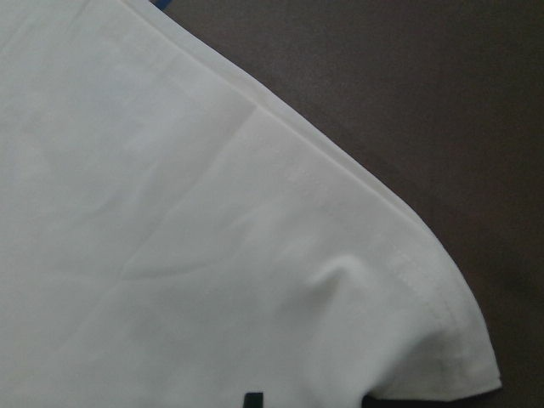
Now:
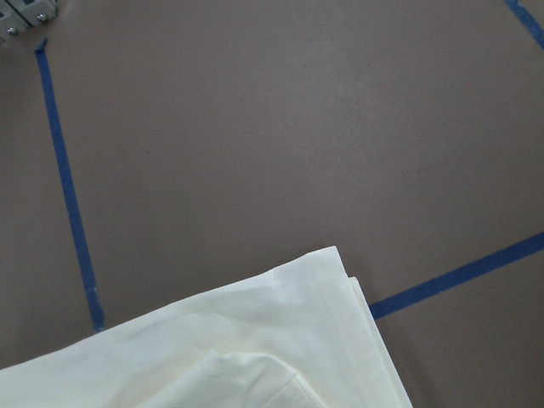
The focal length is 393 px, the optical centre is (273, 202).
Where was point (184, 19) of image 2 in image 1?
out of view
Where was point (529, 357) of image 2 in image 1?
out of view
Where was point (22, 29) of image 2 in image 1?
out of view
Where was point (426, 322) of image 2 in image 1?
out of view
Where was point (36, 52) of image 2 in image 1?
out of view
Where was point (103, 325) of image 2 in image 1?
out of view
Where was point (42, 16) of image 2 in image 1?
out of view
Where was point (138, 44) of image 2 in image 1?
out of view
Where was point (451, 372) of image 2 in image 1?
out of view
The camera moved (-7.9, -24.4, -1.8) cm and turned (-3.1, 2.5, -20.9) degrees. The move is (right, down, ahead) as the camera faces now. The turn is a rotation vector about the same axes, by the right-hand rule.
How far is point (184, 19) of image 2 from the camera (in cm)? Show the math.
Match in image 1: out of view, so can't triangulate
Estimated depth ≈ 37.2 cm
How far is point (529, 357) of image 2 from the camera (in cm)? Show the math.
Match in image 1: out of view, so can't triangulate
Estimated depth ≈ 23.9 cm
